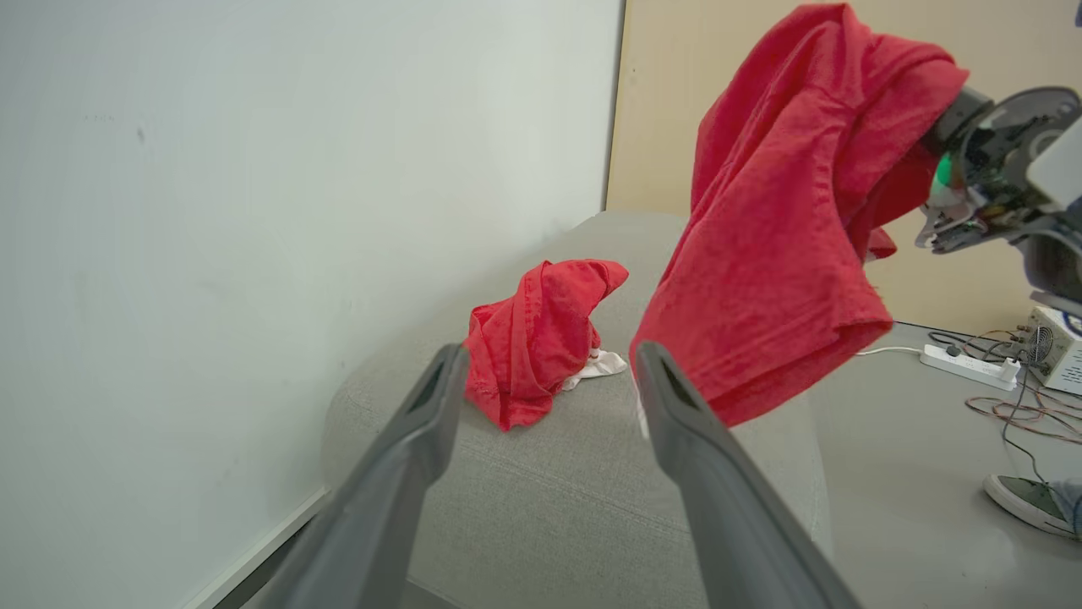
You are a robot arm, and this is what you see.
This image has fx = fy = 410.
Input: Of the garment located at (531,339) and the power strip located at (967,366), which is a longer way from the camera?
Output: The power strip, I'd say.
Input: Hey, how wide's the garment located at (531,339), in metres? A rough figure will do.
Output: Somewhere near 0.11 m.
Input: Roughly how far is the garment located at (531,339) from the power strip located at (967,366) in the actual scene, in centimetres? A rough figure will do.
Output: Estimated: 143 cm.
